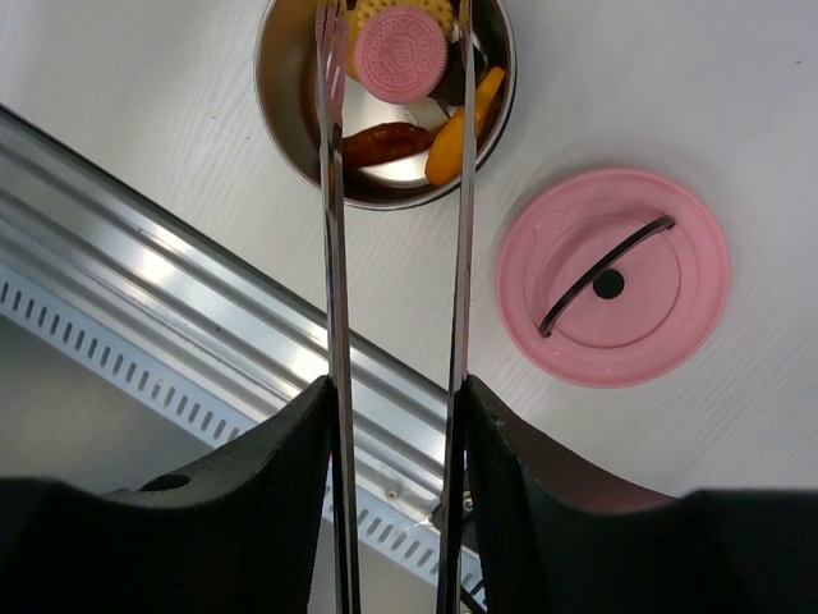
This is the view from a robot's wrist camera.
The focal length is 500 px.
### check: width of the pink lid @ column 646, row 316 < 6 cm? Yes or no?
No.

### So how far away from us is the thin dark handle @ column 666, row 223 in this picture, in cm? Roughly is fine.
The depth is 25 cm.

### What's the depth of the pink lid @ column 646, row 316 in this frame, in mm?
It's 275 mm away.

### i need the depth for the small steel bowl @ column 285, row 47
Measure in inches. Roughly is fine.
About 10 in.

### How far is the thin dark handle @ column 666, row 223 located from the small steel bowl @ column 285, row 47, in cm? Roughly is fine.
It comes to 21 cm.

